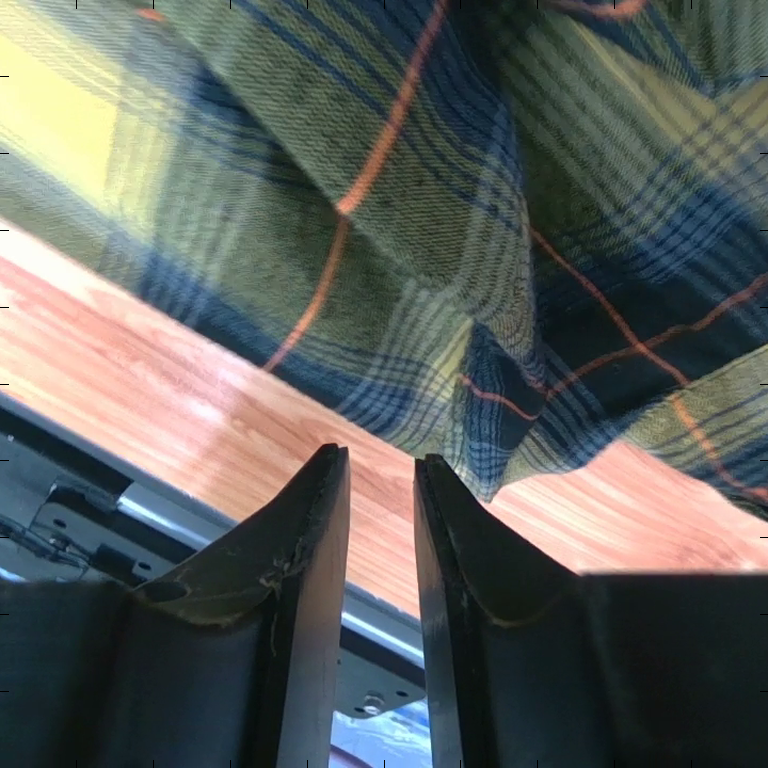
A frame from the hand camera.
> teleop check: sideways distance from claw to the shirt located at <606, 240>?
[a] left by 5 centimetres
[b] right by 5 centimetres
[b] right by 5 centimetres
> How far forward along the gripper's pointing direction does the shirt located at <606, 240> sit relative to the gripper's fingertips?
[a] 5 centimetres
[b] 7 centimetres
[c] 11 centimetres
[a] 5 centimetres
